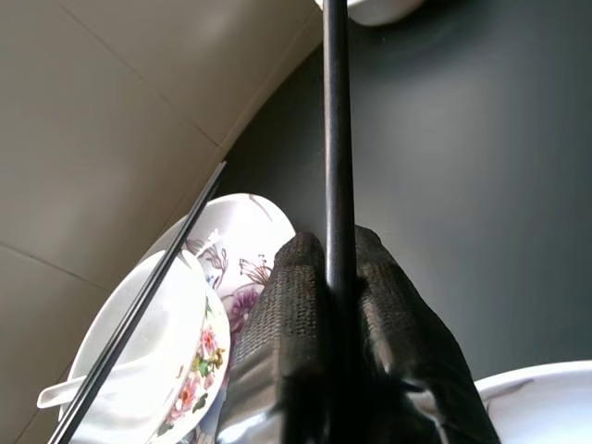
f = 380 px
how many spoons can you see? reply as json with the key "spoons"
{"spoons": 1}
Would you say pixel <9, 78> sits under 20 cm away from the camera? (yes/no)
no
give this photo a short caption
gripper holding a chopstick near floral dishes
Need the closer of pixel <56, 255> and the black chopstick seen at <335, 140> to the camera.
black chopstick seen at <335, 140>
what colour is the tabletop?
dark grey, almost black
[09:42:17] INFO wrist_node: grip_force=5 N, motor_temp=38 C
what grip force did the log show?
5 N
